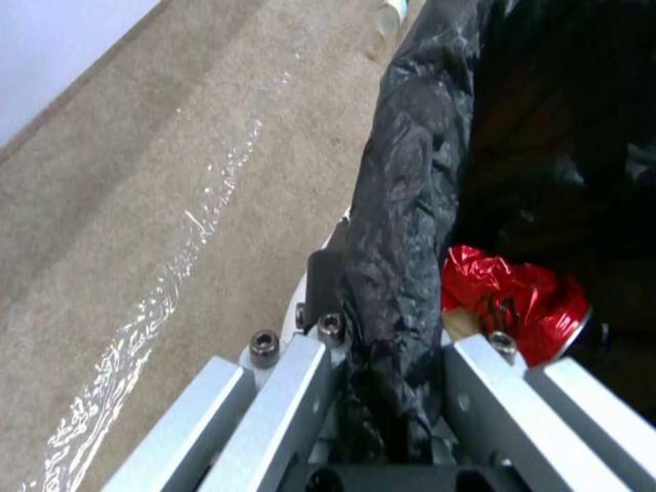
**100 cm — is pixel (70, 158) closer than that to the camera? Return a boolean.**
True

